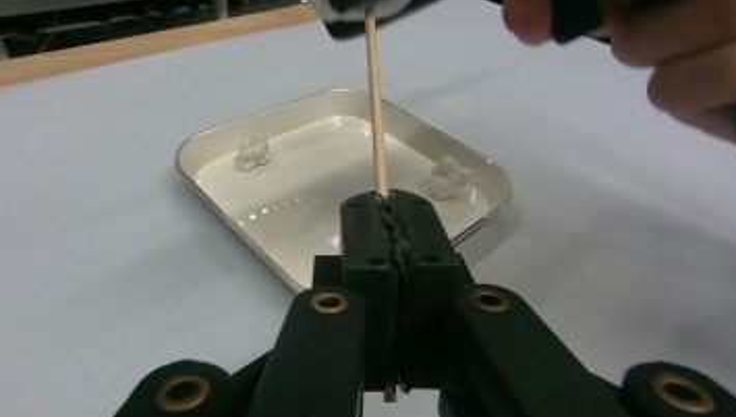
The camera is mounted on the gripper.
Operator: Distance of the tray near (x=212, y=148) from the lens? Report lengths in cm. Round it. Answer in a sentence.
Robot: It's about 27 cm away.
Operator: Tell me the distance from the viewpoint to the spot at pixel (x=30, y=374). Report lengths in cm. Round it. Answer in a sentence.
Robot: I'd say 16 cm.
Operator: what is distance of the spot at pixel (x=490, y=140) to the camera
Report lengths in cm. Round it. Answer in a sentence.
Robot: The spot at pixel (x=490, y=140) sits about 33 cm away.
